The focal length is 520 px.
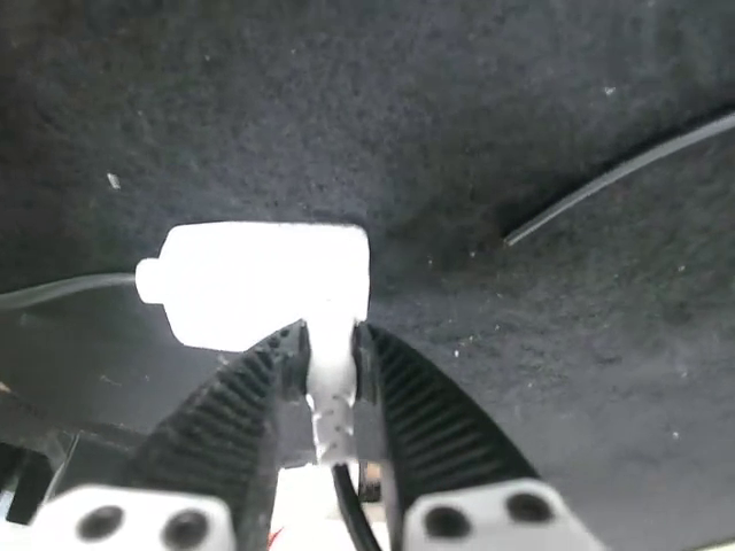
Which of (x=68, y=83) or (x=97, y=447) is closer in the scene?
(x=68, y=83)

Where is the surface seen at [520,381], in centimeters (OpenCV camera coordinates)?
(5.3, 3.8, 17.4)

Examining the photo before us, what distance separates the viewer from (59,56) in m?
0.098

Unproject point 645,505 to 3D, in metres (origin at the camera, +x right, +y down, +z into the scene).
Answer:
(0.137, 0.114, 0.252)

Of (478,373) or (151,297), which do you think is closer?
(151,297)

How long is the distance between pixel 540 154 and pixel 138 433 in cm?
19.7

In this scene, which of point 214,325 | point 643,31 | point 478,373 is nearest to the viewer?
point 643,31

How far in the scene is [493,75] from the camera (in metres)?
0.096

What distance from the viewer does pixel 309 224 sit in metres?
0.125

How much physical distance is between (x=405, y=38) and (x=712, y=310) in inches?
4.42

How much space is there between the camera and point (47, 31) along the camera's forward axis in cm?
9.4

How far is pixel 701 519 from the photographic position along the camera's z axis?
0.866 ft

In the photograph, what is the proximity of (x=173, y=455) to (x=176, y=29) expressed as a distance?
7.3 cm

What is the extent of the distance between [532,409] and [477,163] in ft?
0.369

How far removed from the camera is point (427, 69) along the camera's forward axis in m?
0.096

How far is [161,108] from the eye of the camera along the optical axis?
105 millimetres

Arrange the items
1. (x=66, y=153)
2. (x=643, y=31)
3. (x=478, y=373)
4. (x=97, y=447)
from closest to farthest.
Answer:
(x=643, y=31), (x=66, y=153), (x=478, y=373), (x=97, y=447)

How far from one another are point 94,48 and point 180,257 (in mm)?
50

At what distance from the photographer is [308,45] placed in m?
0.094

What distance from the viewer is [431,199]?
11.8 centimetres

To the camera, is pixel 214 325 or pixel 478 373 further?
pixel 478 373

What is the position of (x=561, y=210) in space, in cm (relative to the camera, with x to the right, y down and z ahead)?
(4.5, -1.3, 11.8)

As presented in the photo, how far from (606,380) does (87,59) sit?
0.168 meters
